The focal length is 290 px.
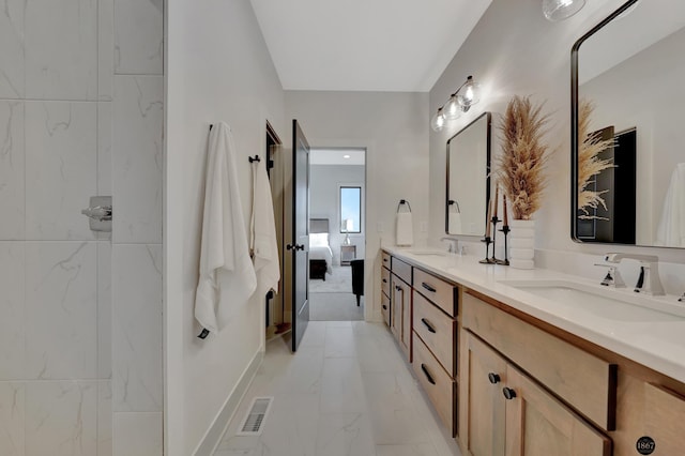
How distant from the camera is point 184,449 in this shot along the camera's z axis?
1.13 m

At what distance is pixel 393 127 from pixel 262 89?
155 centimetres

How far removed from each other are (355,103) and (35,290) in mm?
3079

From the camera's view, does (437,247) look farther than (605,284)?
Yes

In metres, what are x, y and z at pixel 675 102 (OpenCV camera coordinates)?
(1.04, -0.39, 0.89)

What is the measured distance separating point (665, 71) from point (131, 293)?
1894mm

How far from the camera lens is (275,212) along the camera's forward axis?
123 inches

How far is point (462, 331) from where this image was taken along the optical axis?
125 centimetres

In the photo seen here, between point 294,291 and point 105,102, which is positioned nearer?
point 105,102

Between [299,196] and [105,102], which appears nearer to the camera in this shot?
[105,102]

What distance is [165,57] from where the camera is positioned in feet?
3.10

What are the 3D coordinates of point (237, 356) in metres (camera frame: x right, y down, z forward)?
(-0.66, 0.81, 1.80)

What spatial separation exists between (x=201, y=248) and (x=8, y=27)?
3.34 ft

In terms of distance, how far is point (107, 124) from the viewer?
3.32 ft

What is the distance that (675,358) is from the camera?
1.51ft

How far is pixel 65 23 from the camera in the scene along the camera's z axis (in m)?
1.02

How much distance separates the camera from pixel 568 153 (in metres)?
1.36

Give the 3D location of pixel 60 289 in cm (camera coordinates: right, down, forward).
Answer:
(-103, 23, 104)

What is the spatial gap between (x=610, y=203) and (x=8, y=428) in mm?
2462

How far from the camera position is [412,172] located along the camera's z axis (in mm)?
3311

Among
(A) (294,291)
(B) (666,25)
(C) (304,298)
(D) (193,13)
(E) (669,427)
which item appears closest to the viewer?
(E) (669,427)

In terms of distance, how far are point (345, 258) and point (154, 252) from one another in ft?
21.8

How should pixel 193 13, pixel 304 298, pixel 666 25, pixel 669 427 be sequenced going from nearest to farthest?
pixel 669 427
pixel 666 25
pixel 193 13
pixel 304 298
